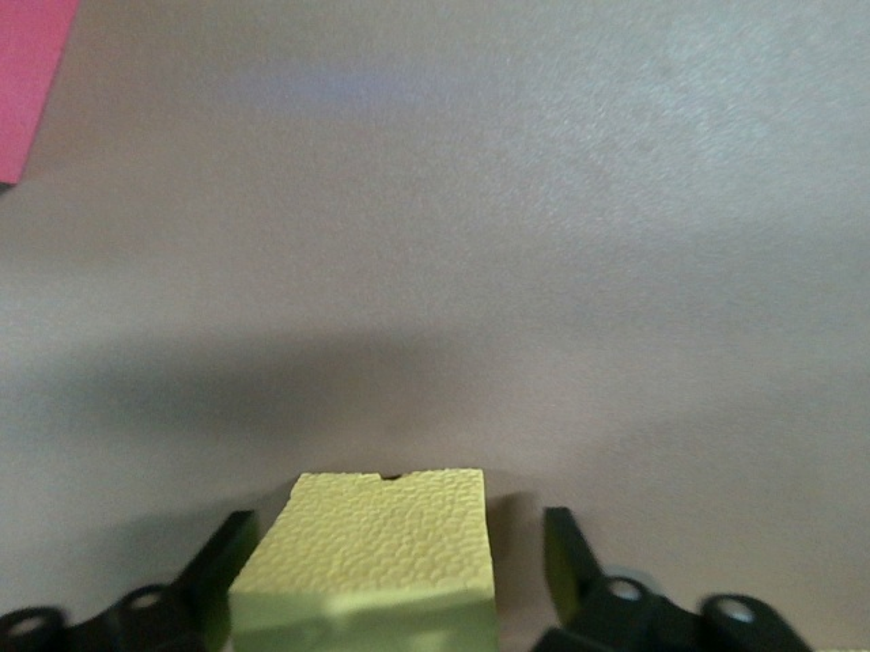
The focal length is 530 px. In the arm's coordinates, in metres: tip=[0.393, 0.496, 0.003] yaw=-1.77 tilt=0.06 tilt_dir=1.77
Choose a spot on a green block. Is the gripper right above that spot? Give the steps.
Green block: pixel (370, 564)
Spot straight below the gripper: (403, 519)
Gap right in the image ≈ -0.002 m
Gap up in the image ≈ 0.014 m (measured in the arm's xy plane; from this camera angle, the point appears below the landing spot)
Image right, in the arm's axes = (cos(yaw), sin(yaw)) = (cos(-1.77), sin(-1.77)) = (-0.198, -0.980)
Image up, in the arm's axes = (-sin(yaw), cos(yaw)) = (0.980, -0.198)
Move = gap right × image right + gap up × image up = -0.002 × (-0.198, -0.980) + 0.014 × (0.980, -0.198) = (0.014, -0.001) m
Target = tip + move = (0.393, 0.496) + (0.014, -0.001) = (0.407, 0.495) m
Length of the move = √(0.014² + (-0.001)²) = 0.014 m
Lined up (within 0.02 m)? 0.014 < 0.02, so yes
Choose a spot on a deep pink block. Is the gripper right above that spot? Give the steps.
Deep pink block: pixel (34, 26)
Spot straight below the gripper: (403, 519)
Gap right in the image ≈ -0.093 m
Gap up in the image ≈ 0.142 m
Image right, in the arm's axes = (cos(yaw), sin(yaw)) = (cos(-1.77), sin(-1.77)) = (-0.198, -0.980)
Image up, in the arm's axes = (-sin(yaw), cos(yaw)) = (0.980, -0.198)
Move = gap right × image right + gap up × image up = -0.093 × (-0.198, -0.980) + 0.142 × (0.980, -0.198) = (0.158, 0.063) m
Target = tip + move = (0.393, 0.496) + (0.158, 0.063) = (0.551, 0.559) m
Length of the move = √(0.158² + 0.063²) = 0.170 m
Lined up (within 0.02 m)? 0.170 ≥ 0.02, so no
